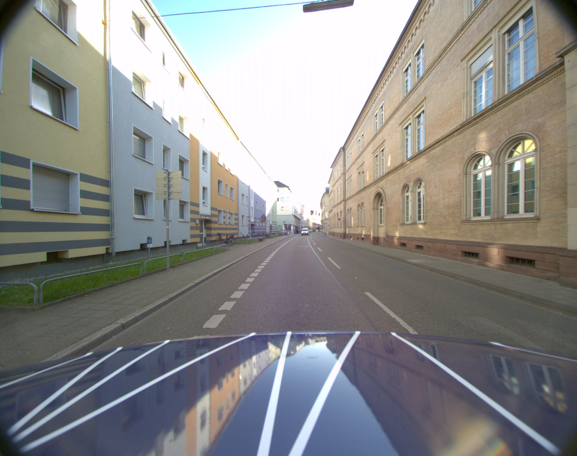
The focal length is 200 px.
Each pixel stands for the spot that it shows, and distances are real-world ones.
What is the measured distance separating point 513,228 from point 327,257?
7336 mm

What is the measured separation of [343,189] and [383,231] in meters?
14.4

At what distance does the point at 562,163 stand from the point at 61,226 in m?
14.4

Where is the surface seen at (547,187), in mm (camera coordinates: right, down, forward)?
(7331, -1208, 5753)

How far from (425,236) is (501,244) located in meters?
4.35

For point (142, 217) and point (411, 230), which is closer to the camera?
point (142, 217)

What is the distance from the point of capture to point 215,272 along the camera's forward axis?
7.64 meters

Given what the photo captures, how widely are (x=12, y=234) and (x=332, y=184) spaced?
153ft

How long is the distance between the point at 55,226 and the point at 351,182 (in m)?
28.3

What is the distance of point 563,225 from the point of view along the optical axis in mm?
5415

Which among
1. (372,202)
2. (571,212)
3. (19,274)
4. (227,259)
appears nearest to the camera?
(571,212)

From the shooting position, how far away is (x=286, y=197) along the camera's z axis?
217ft

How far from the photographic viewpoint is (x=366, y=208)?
2155cm

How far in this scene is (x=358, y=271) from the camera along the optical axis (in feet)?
26.1

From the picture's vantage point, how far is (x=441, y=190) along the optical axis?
33.1ft

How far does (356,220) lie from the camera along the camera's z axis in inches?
998

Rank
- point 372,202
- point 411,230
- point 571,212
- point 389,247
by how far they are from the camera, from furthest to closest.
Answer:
point 372,202 > point 389,247 > point 411,230 > point 571,212

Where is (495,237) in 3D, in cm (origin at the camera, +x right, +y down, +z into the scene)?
(743, 27, 730)

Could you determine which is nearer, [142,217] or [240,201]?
[142,217]

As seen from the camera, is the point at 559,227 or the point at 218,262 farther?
the point at 218,262

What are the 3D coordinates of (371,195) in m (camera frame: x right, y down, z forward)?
(8.07, -3.40, 19.86)

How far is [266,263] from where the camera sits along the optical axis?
9773 millimetres

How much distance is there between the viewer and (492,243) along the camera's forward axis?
7425mm
